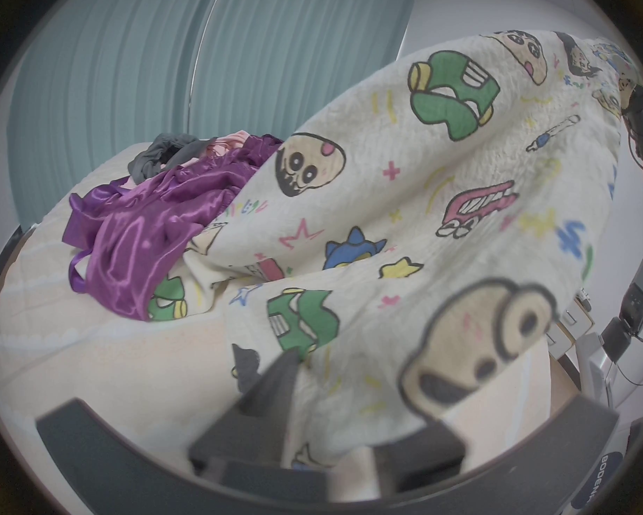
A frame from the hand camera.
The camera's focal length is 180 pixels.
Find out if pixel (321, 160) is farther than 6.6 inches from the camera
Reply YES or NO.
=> NO
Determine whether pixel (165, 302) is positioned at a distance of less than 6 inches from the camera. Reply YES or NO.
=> YES
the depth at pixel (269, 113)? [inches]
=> 42.6
